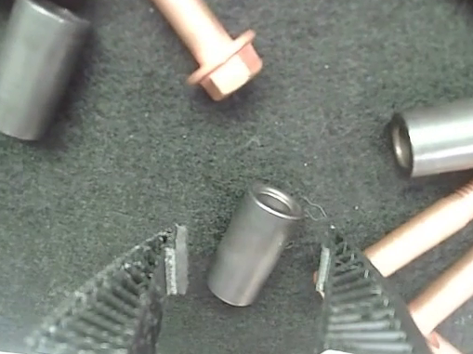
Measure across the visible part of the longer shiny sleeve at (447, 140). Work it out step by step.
Actual size: about 1.8 cm
Opposite edges: (443, 105), (452, 170)
Size in the image = sqrt((452 - 443)^2 + (170 - 105)^2) = 66 px
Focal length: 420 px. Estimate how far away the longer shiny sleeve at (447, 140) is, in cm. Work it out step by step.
Depth = focal length * actual size / size in the image = 420 * 1.8 / 66 = 11.5 cm
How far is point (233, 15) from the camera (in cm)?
11.9
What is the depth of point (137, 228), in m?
0.15
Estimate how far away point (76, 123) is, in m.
0.14
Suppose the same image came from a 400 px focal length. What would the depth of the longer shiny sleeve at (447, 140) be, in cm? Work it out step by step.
Depth = focal length * actual size / size in the image = 400 * 1.8 / 66 = 10.9 cm
